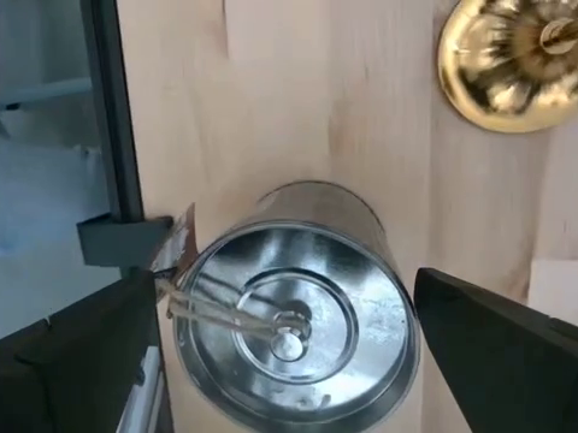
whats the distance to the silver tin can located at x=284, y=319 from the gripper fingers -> 1.1 centimetres
